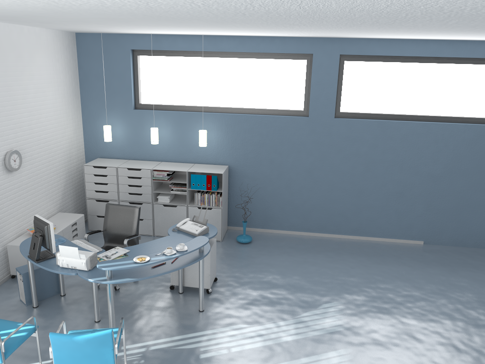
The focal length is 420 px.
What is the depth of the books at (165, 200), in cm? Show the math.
Endpoints: (157, 199), (172, 199)
Actual size ≈ 23.4 cm
Size in the image = 172 - 157 = 15 px
Distance = focal length · actual size / size in the image = 420 · 23.4 / 15 = 655.2 cm
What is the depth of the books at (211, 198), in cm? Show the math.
Endpoints: (210, 191), (211, 206)
Actual size ≈ 24.5 cm
Size in the image = √((211 - 210)² + (206 - 191)²) = 15 px
Distance = focal length · actual size / size in the image = 420 · 24.5 / 15 = 686.0 cm
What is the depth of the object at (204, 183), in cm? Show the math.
Endpoints: (203, 174), (203, 190)
Actual size ≈ 24.2 cm
Size in the image = 190 - 174 = 16 px
Distance = focal length · actual size / size in the image = 420 · 24.2 / 16 = 635.2 cm
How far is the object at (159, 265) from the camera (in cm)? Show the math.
Endpoints: (151, 268), (165, 263)
Actual size ≈ 16.1 cm
Size in the image = √((165 - 151)² + (268 - 263)²) = 15 px
Distance = focal length · actual size / size in the image = 420 · 16.1 / 15 = 450.8 cm
